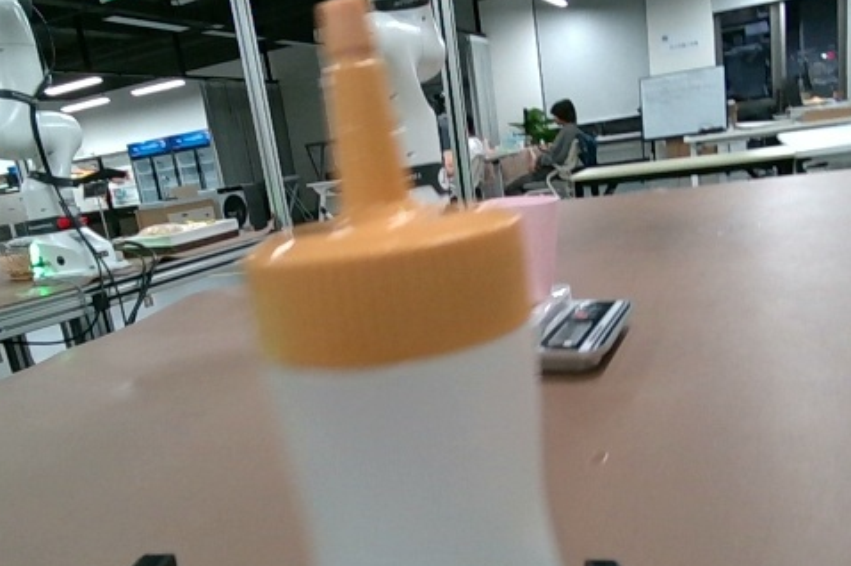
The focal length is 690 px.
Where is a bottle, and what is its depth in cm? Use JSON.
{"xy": [412, 481], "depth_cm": 11.2}
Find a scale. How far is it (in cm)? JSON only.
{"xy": [579, 331], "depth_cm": 52.8}
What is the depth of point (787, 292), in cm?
62.8
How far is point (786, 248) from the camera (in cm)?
81.8
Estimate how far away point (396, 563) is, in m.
0.12
